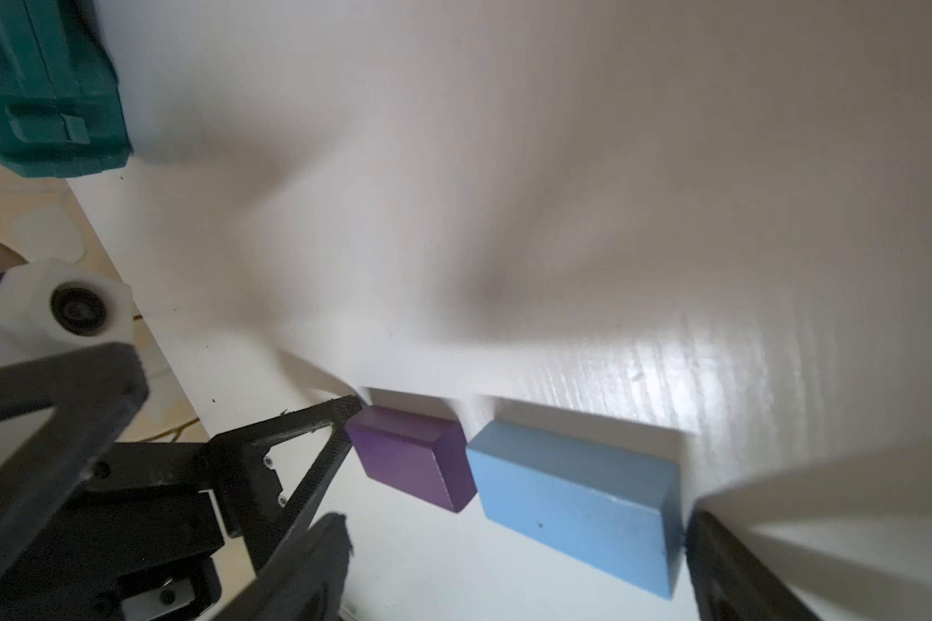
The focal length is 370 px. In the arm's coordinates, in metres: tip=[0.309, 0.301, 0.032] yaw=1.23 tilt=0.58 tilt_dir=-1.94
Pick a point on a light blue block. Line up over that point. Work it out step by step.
Light blue block: at (575, 507)
Where the gripper would land: (534, 510)
Offset right in the picture ≈ 0.012 m
Offset up in the picture ≈ 0.009 m
Picture right, in the arm's axes = (cos(yaw), sin(yaw)) = (cos(1.23), sin(1.23)) = (0.334, 0.942)
Picture up, in the arm's axes = (-sin(yaw), cos(yaw)) = (-0.942, 0.334)
Move = offset right × picture right + offset up × picture up = 0.012 × (0.334, 0.942) + 0.009 × (-0.942, 0.334) = (-0.004, 0.014) m
Goal = tip + move = (0.309, 0.301) + (-0.004, 0.014) = (0.305, 0.315) m
Length of the move = √((-0.004)² + 0.014²) = 0.015 m
Lined up before moving (within 0.02 m)? 0.015 < 0.02, so yes
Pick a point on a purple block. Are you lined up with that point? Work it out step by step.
Purple block: at (413, 455)
Where the gripper would land: (534, 510)
Offset right in the picture ≈ -0.050 m
Offset up in the picture ≈ -0.008 m (measured in the arm's xy plane; from this camera angle, the point appears above the landing spot)
Picture right, in the arm's axes = (cos(yaw), sin(yaw)) = (cos(1.23), sin(1.23)) = (0.334, 0.942)
Picture up, in the arm's axes = (-sin(yaw), cos(yaw)) = (-0.942, 0.334)
Move = offset right × picture right + offset up × picture up = -0.050 × (0.334, 0.942) + (-0.008) × (-0.942, 0.334) = (-0.009, -0.050) m
Goal = tip + move = (0.309, 0.301) + (-0.009, -0.050) = (0.300, 0.251) m
Length of the move = √((-0.009)² + (-0.050)²) = 0.051 m
Lined up (within 0.02 m)? 0.051 ≥ 0.02, so no
